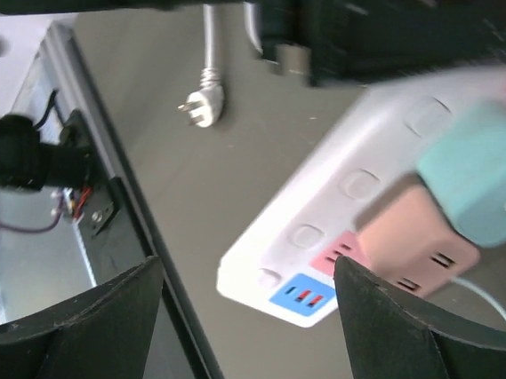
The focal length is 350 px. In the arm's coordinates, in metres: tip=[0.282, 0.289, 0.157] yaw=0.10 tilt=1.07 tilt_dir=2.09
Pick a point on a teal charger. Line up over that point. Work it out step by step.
Teal charger: pixel (485, 161)
Where the gripper would land: (312, 256)
Error right in the image ≈ 0.085 m
Error up in the image ≈ 0.043 m
Image right, in the arm's axes = (cos(yaw), sin(yaw)) = (cos(0.10), sin(0.10)) = (0.995, 0.100)
Image up, in the arm's axes = (-sin(yaw), cos(yaw)) = (-0.100, 0.995)
Move = error right * image right + error up * image up = 0.085 * (0.995, 0.100) + 0.043 * (-0.100, 0.995) = (0.080, 0.051) m
Goal = tip + move = (0.282, 0.289) + (0.080, 0.051) = (0.362, 0.340) m
Distance to move = sqrt(0.080^2 + 0.051^2) = 0.095 m
Already lined up (within 0.02 m)? 0.095 >= 0.02, so no
